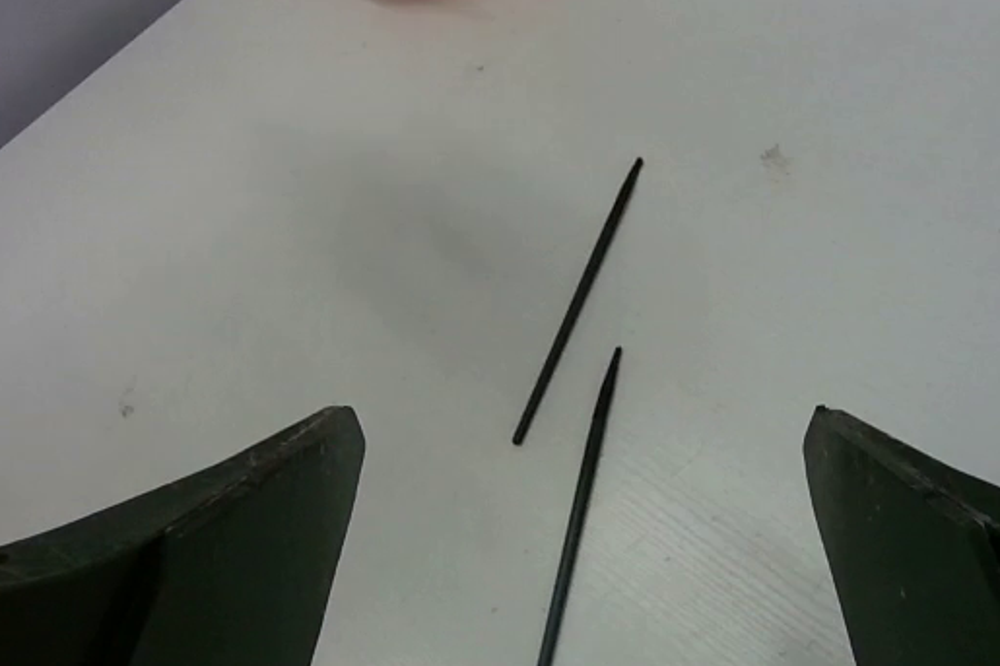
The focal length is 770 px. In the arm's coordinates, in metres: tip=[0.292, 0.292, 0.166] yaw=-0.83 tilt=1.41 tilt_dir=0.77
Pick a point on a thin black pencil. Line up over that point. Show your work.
Thin black pencil: pixel (612, 369)
Going straight down, the gripper lands at: (681, 596)
Error right in the image ~ -0.023 m
Error up in the image ~ 0.096 m
Image right, in the arm's axes = (cos(yaw), sin(yaw)) = (cos(-0.83), sin(-0.83)) = (0.675, -0.738)
Image up, in the arm's axes = (-sin(yaw), cos(yaw)) = (0.738, 0.675)
Move = error right * image right + error up * image up = -0.023 * (0.675, -0.738) + 0.096 * (0.738, 0.675) = (0.055, 0.082) m
Target = tip + move = (0.292, 0.292) + (0.055, 0.082) = (0.347, 0.374) m
Distance to move = sqrt(0.055**2 + 0.082**2) = 0.099 m
Lined up before the move (within 0.02 m)? 0.099 >= 0.02, so no
